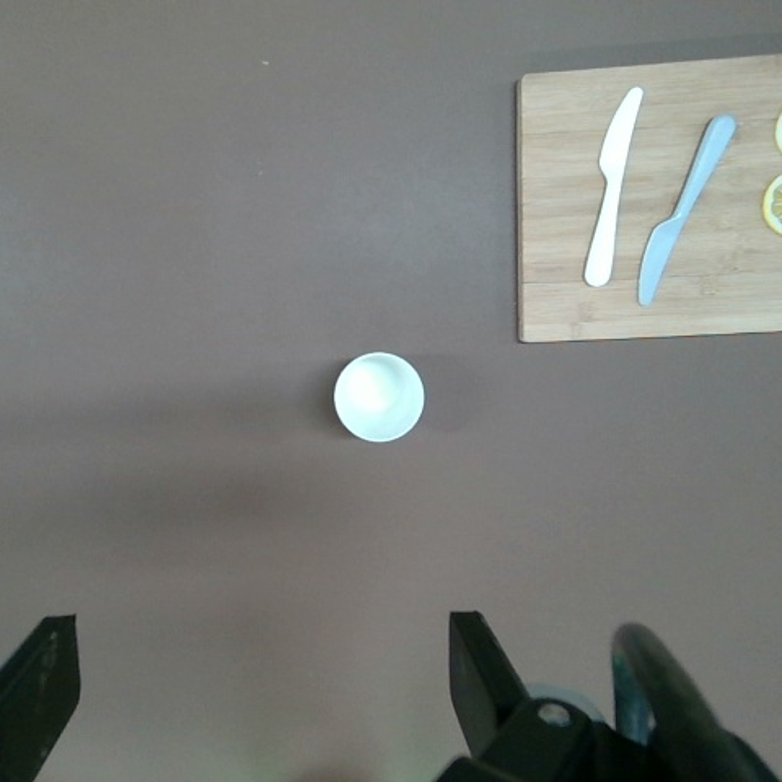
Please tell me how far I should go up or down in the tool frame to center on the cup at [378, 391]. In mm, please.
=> up 10
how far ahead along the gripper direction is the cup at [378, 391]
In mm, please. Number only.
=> 441
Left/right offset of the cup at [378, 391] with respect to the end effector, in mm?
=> right 85
